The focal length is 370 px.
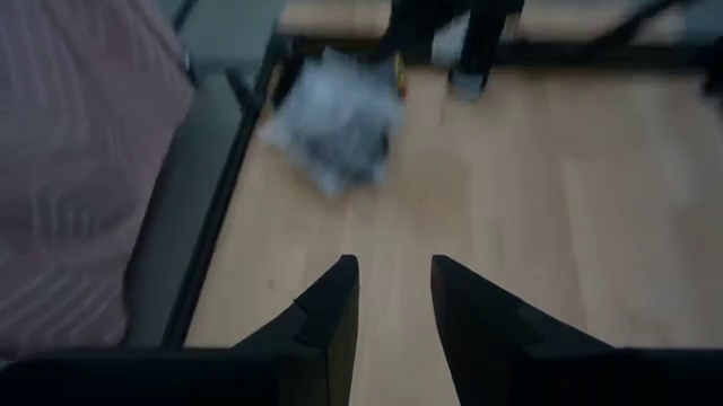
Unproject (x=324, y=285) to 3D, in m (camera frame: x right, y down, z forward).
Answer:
(-0.009, 0.018, 0.082)

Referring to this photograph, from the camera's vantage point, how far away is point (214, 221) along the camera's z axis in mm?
505

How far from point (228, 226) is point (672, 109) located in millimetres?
697

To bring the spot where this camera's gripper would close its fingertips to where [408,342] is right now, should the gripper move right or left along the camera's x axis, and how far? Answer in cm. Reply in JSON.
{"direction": "right", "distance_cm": 4.1}

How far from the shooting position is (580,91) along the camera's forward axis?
1.951 feet

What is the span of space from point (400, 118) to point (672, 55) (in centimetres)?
46.7

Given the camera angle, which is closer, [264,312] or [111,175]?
[264,312]

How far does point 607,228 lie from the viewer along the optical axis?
0.475 meters

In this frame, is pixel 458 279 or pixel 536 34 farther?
pixel 536 34

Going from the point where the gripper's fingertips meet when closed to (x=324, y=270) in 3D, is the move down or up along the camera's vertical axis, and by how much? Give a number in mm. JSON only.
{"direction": "down", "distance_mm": 63}

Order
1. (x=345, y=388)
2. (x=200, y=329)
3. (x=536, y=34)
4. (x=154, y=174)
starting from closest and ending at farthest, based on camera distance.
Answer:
(x=345, y=388)
(x=200, y=329)
(x=536, y=34)
(x=154, y=174)

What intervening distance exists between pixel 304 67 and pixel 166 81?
81.3 cm

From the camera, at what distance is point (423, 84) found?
2.051 ft

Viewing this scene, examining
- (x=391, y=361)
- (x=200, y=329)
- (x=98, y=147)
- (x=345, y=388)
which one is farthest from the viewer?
(x=98, y=147)

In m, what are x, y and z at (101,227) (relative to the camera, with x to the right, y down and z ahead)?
(-0.767, 0.062, 1.057)

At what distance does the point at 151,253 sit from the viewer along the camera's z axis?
4.009 ft

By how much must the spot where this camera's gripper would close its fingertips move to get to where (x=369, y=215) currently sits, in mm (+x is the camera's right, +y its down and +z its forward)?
(-2, -6, 396)

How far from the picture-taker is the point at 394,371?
408 millimetres

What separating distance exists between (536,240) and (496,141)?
0.167 metres

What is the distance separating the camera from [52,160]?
887 mm

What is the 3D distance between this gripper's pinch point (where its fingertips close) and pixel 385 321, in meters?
0.347

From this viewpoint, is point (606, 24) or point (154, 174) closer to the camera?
point (606, 24)

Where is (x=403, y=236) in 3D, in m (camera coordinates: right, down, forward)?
(0.053, 0.040, 0.488)

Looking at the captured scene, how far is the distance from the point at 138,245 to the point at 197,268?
36.68 inches

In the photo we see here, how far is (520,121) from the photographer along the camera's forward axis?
57.2 cm

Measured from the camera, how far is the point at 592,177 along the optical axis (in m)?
0.513

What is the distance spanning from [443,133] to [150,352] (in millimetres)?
568
